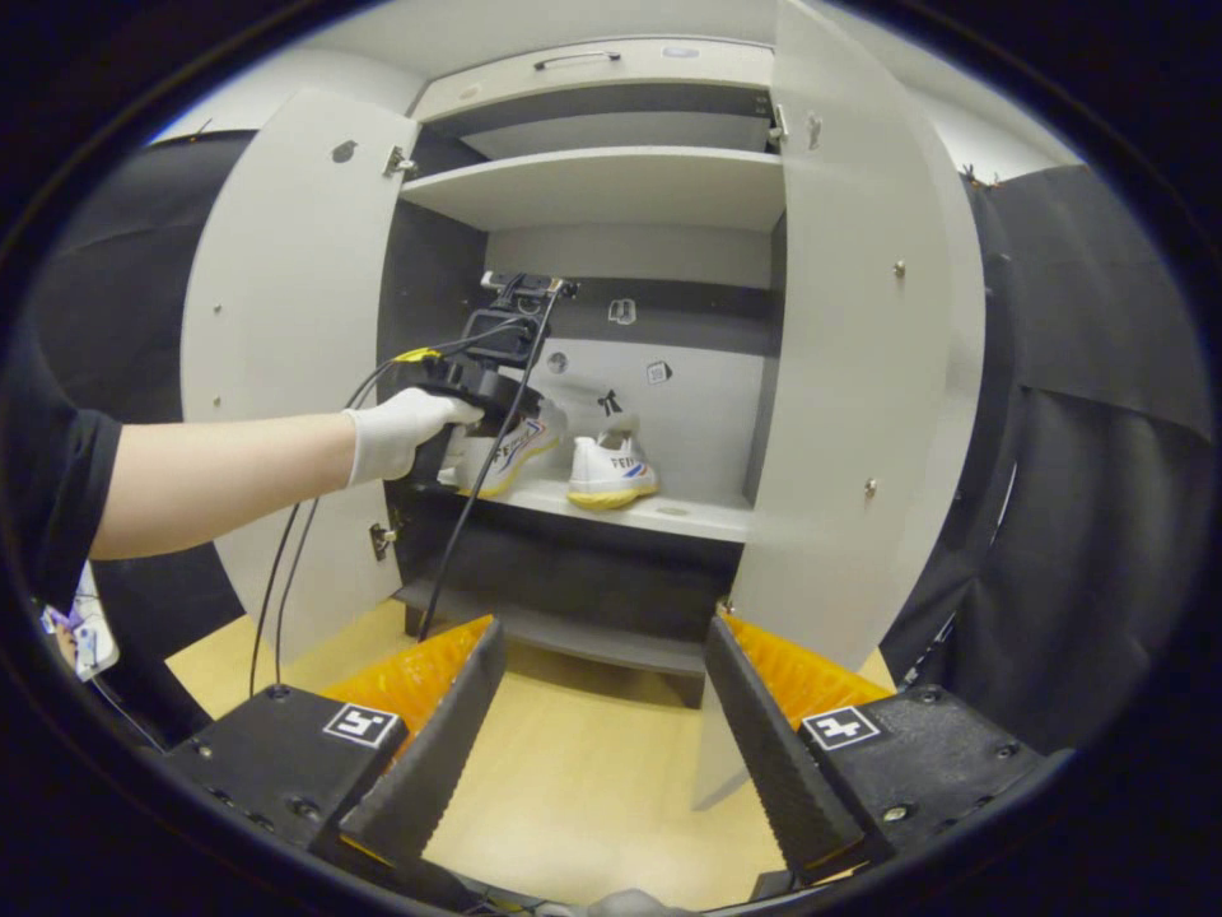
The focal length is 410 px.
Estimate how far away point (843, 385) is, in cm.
18.5
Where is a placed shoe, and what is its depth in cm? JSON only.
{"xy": [611, 471], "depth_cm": 41.6}
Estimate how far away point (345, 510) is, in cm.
43.3
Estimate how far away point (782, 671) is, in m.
0.10
